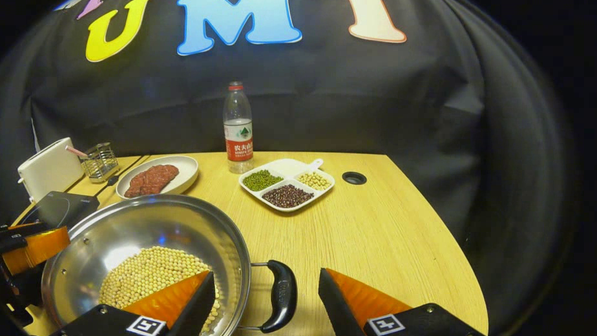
**Question:** Estimate the camera's range to the spot at pixel (167, 63). Round it.
**Answer:** 44 cm

**Question:** What is the distance between the camera and the spot at pixel (113, 96)? Round it.
**Answer:** 45 cm

**Question:** For this image, determine the depth of the spot at pixel (315, 71). Round it.
**Answer:** 49 cm

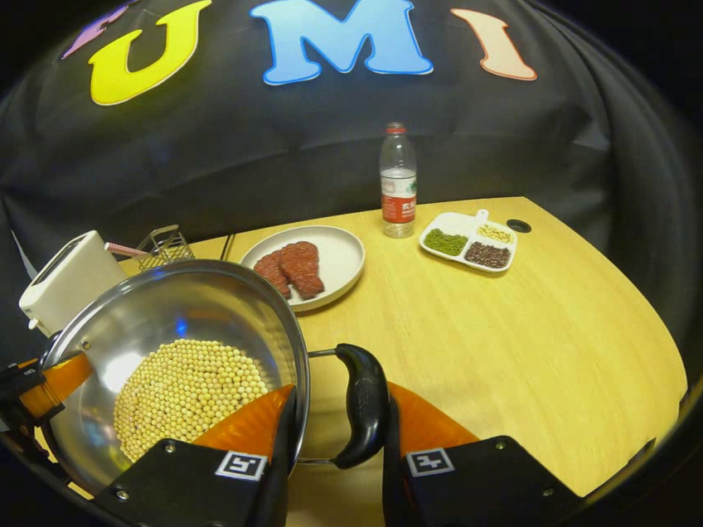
**Question:** Estimate the camera's range to the spot at pixel (333, 84). Round it.
**Answer:** 41 cm

**Question:** What is the distance between the camera and the spot at pixel (455, 411)? Round it.
**Answer:** 21 cm

**Question:** For this image, determine the depth of the spot at pixel (540, 277). Round it.
**Answer:** 35 cm

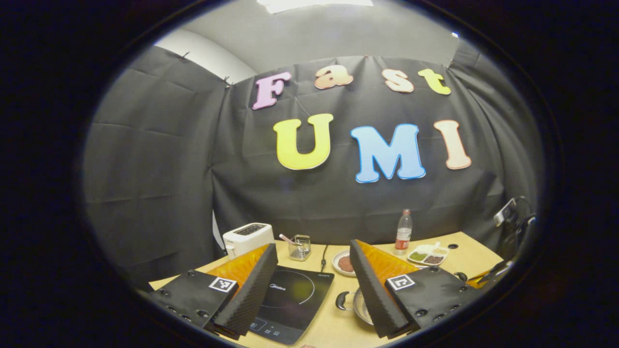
**Question:** Estimate the camera's range to the spot at pixel (195, 228). Round it.
**Answer:** 73 cm

**Question:** What is the distance between the camera and the spot at pixel (263, 243)? Round it.
**Answer:** 59 cm

**Question:** For this image, determine the depth of the spot at pixel (374, 271). Round it.
**Answer:** 8 cm

